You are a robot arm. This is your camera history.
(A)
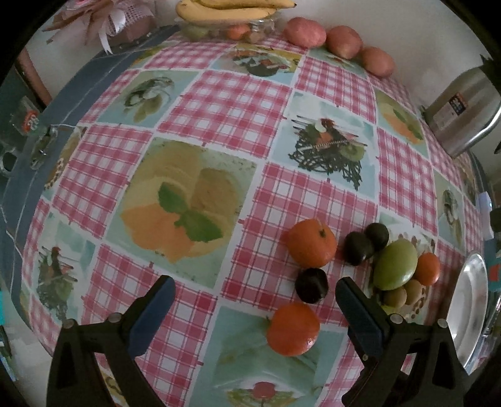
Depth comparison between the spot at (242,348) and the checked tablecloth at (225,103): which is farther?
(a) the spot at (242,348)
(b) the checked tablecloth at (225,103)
(b) the checked tablecloth at (225,103)
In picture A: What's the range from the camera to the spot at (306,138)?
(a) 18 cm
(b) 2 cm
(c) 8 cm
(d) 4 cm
(a) 18 cm
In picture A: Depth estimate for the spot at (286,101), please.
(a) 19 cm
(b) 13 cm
(a) 19 cm
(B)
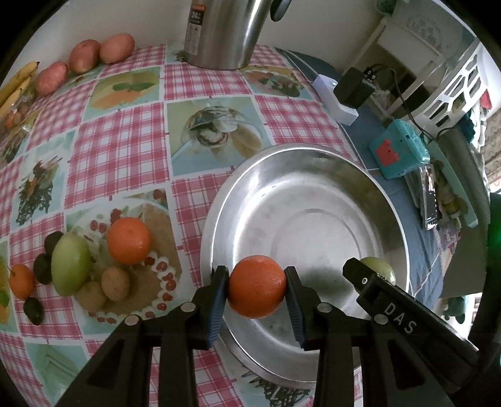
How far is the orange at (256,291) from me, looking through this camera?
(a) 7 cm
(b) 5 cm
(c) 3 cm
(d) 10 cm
(d) 10 cm
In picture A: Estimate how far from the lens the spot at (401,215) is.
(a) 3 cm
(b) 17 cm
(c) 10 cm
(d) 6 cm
(b) 17 cm
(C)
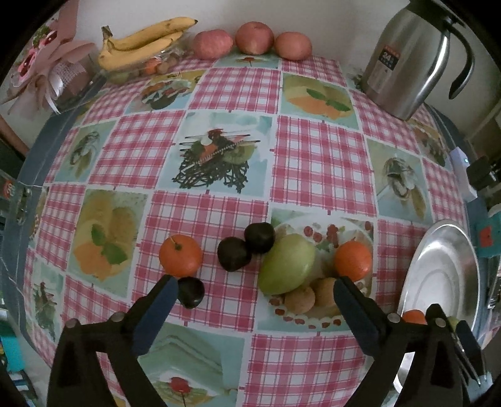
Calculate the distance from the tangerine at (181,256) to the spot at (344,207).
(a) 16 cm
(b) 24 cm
(a) 16 cm
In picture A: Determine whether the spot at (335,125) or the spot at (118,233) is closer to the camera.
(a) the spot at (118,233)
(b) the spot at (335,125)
(a) the spot at (118,233)
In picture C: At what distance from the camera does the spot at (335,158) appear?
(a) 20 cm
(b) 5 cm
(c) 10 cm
(a) 20 cm
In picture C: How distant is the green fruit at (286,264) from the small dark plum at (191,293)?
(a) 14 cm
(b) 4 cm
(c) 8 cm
(c) 8 cm
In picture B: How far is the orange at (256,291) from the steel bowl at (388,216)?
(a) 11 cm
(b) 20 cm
(b) 20 cm
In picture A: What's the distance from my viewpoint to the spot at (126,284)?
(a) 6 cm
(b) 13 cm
(b) 13 cm
